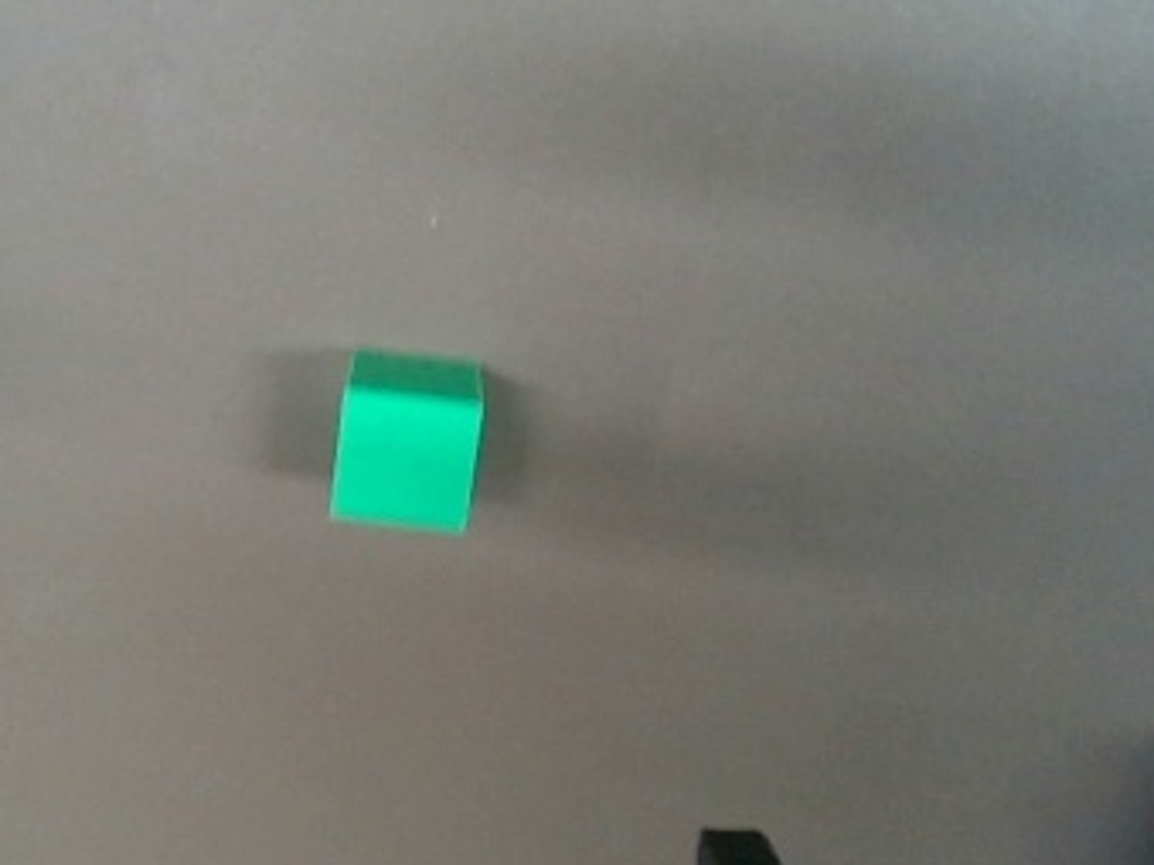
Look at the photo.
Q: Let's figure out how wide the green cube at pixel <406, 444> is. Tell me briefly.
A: Something like 3.3 cm.
